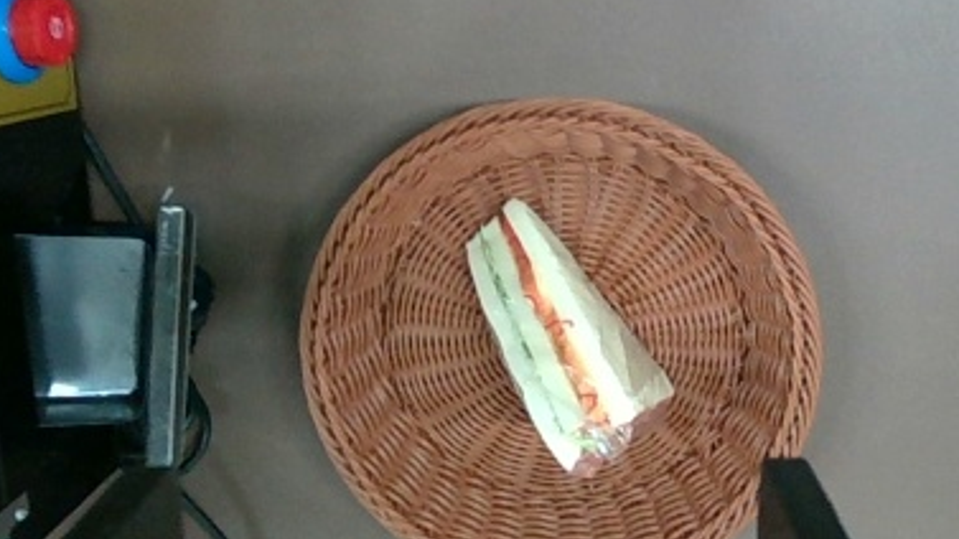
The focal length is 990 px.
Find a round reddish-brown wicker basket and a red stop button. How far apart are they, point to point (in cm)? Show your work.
Round reddish-brown wicker basket: pixel (390, 410), depth ≈ 59.4 cm
Red stop button: pixel (31, 29), depth ≈ 51.2 cm
Offset in the image plane ≈ 27.9 cm
Depth offset = 59.4 − 51.2 = 8.2 cm
Total distance = √(offset in the image plane² + depth offset²) = √(27.9² + 8.2²) = 29.1 cm
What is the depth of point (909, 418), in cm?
61.3
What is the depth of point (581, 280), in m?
0.540
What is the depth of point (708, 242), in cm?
58.4
